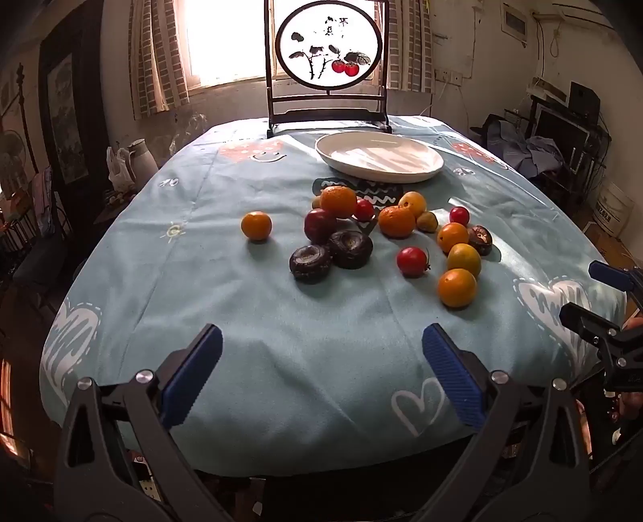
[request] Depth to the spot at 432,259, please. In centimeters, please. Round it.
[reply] 26
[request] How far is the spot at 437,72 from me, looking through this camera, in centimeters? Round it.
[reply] 102
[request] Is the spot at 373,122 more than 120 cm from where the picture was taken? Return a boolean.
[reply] False
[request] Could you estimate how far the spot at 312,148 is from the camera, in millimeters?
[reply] 528
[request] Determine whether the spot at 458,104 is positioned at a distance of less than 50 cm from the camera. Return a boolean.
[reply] False
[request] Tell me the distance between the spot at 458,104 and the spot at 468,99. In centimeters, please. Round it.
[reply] 9
